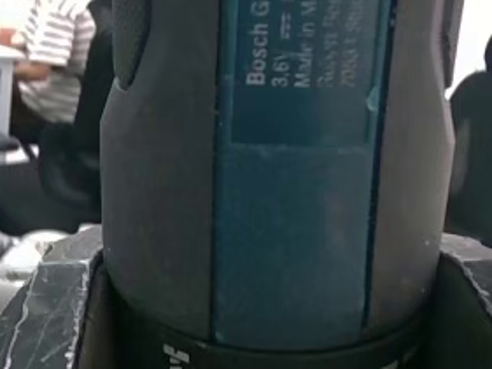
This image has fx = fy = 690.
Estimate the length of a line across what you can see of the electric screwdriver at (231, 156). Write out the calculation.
True size ≈ 3.6 cm
Edge pixels: (101, 153), (449, 163)
Apparent size = √((449 - 101)² + (163 - 153)²) = 348 px
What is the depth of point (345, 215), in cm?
6.6
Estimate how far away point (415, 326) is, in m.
0.08
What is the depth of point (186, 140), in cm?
6.6
